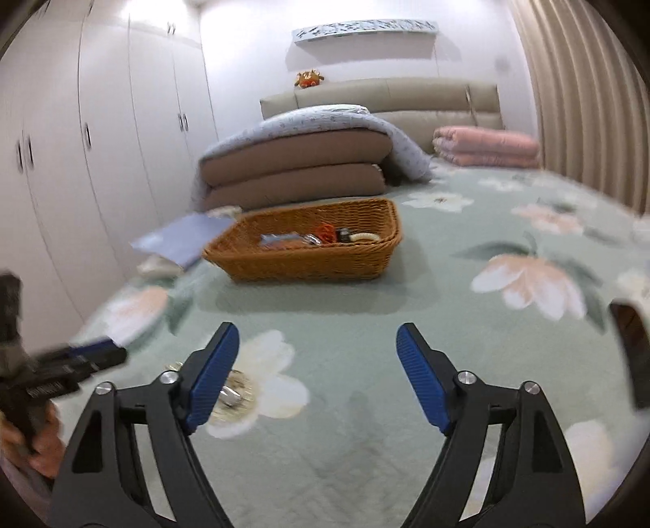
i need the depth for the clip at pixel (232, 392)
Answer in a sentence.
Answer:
The estimated depth of the clip at pixel (232, 392) from the camera is 19 cm.
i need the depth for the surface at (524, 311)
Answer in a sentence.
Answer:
The estimated depth of the surface at (524, 311) from the camera is 21 cm.
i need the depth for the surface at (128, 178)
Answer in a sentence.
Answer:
The estimated depth of the surface at (128, 178) from the camera is 107 cm.
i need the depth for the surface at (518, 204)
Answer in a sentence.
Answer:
The estimated depth of the surface at (518, 204) from the camera is 51 cm.
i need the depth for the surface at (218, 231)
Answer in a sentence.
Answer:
The estimated depth of the surface at (218, 231) from the camera is 59 cm.
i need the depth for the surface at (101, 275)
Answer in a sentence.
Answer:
The estimated depth of the surface at (101, 275) from the camera is 90 cm.
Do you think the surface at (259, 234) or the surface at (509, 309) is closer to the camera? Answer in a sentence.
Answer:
Looking at the surface at (259, 234) and the surface at (509, 309), what sits nearer the lens is the surface at (509, 309).
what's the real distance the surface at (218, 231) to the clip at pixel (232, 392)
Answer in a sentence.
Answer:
The surface at (218, 231) and the clip at pixel (232, 392) are 47 cm apart.
